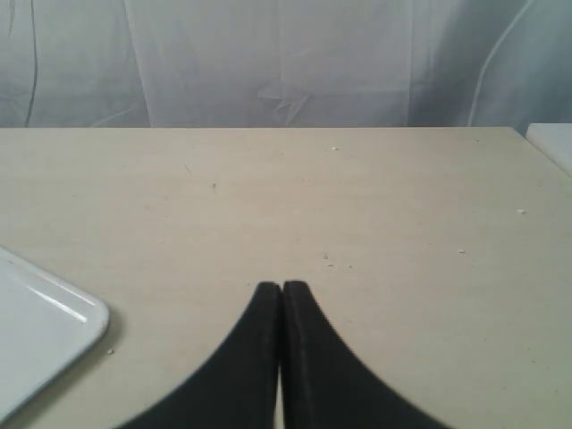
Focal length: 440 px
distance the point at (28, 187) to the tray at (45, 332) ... 25cm.
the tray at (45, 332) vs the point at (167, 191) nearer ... The tray at (45, 332).
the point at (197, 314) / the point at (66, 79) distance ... 61cm.
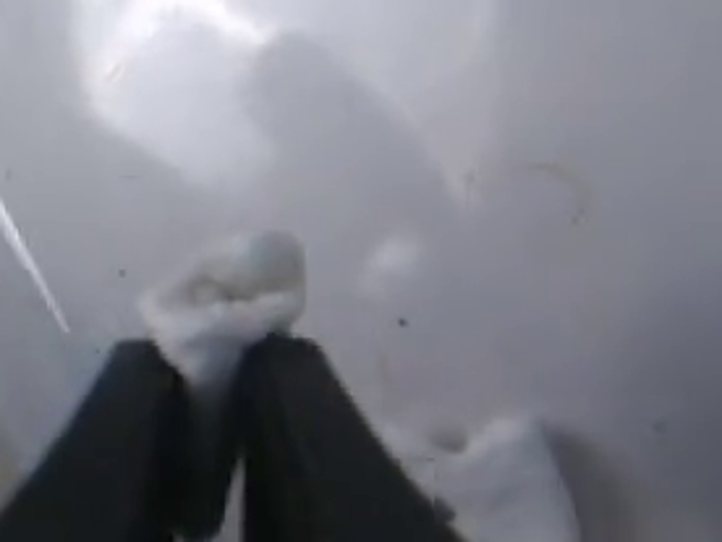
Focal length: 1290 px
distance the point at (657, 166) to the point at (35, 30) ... 12cm.
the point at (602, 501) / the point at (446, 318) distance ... 3cm.
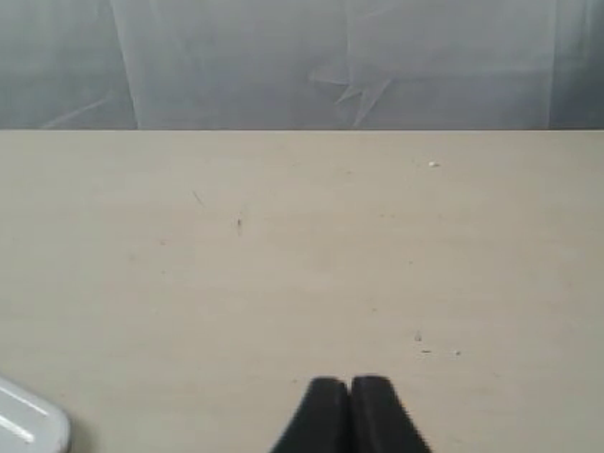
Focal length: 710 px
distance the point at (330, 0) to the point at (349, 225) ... 31cm.
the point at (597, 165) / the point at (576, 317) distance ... 23cm.
